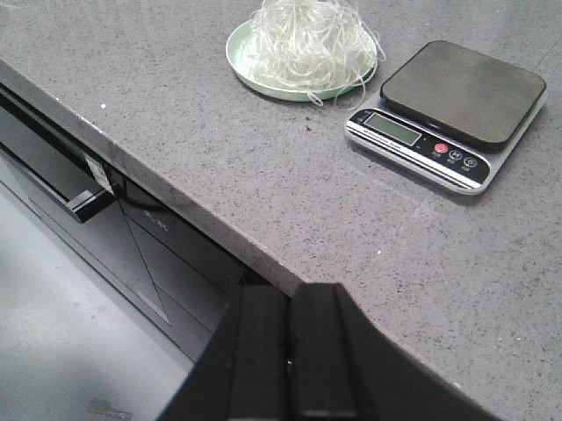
Okay, point column 436, row 239 versus point column 434, row 332: which one's closer to the camera? Reply in plain English.
Point column 434, row 332 is the nearer one.

distance from point column 89, row 404 to point column 161, row 352? Reply in plain English.
0.197 m

Point column 161, row 352 is how far from the camera? Reply in plain English.
Roughly 1.136 m from the viewpoint.

From the camera, how far is point column 78, row 96? Reply in plain English.
I'd estimate 0.497 m.

Please compute the straight-line distance between point column 412, row 280 and point column 434, row 332. Reply in plain English.
0.044 m

